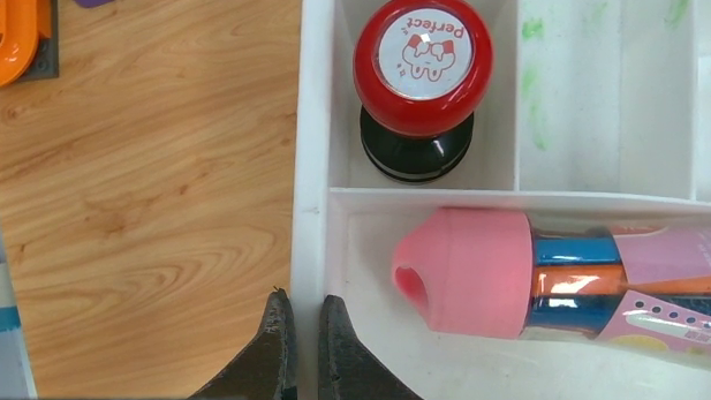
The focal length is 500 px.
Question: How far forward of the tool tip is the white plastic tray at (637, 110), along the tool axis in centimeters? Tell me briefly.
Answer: Roughly 6.7 cm.

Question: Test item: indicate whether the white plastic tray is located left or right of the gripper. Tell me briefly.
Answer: The answer is right.

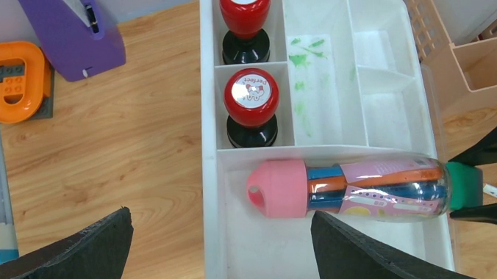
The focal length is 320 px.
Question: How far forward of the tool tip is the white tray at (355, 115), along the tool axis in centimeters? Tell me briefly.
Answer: Roughly 11.4 cm.

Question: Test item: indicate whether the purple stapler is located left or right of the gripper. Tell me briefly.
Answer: The answer is left.

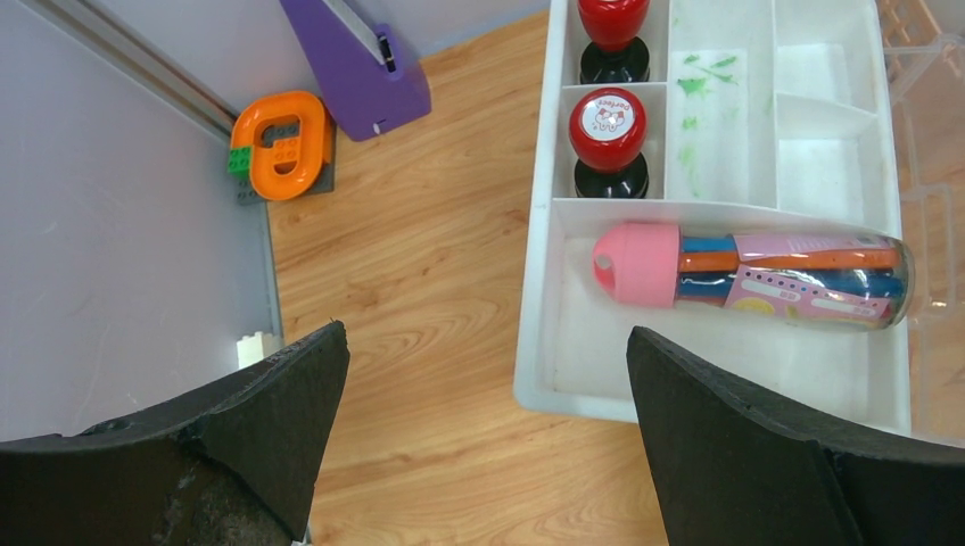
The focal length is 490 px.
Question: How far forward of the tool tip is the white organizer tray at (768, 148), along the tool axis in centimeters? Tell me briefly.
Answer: Roughly 12.8 cm.

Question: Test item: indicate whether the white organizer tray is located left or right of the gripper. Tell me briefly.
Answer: The answer is right.

